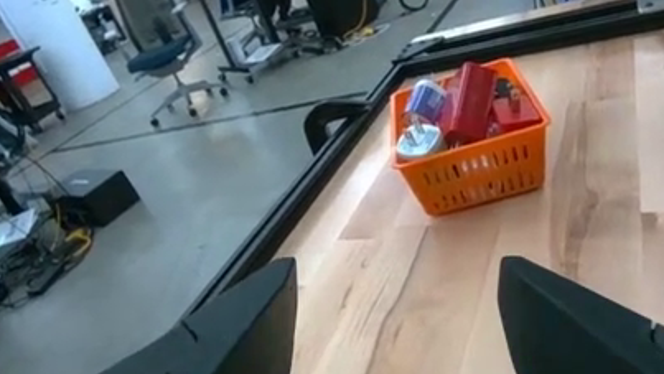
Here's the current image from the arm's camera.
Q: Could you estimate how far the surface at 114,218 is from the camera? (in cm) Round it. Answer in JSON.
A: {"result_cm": 307}
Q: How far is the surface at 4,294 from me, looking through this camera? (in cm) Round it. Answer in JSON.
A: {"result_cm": 272}
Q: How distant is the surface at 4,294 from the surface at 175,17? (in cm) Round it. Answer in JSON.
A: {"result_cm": 224}
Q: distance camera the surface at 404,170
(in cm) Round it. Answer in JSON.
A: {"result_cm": 38}
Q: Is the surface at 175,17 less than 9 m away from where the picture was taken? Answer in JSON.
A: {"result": true}
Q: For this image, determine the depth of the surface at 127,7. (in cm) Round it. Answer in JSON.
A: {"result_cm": 382}
